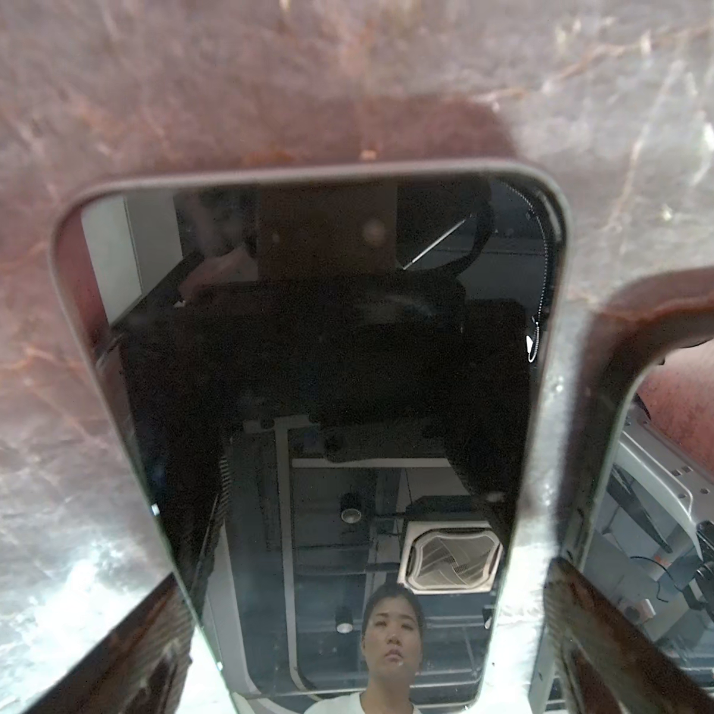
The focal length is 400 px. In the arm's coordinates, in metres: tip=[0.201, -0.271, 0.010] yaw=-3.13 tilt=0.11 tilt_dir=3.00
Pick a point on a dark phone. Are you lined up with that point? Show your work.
Dark phone: pixel (317, 403)
Going straight down, the gripper lands at: (366, 573)
Offset right in the image ≈ -0.008 m
Offset up in the image ≈ 0.046 m
Image right, in the arm's axes = (cos(yaw), sin(yaw)) = (cos(-3.13), sin(-3.13)) = (-1.000, -0.012)
Image up, in the arm's axes = (-sin(yaw), cos(yaw)) = (0.012, -1.000)
Move = offset right × image right + offset up × image up = -0.008 × (-1.000, -0.012) + 0.046 × (0.012, -1.000) = (0.009, -0.046) m
Goal = tip + move = (0.201, -0.271) + (0.009, -0.046) = (0.210, -0.317) m
Distance to move = √(0.009² + (-0.046)²) = 0.047 m
Lined up (within 0.02 m)? 0.047 ≥ 0.02, so no
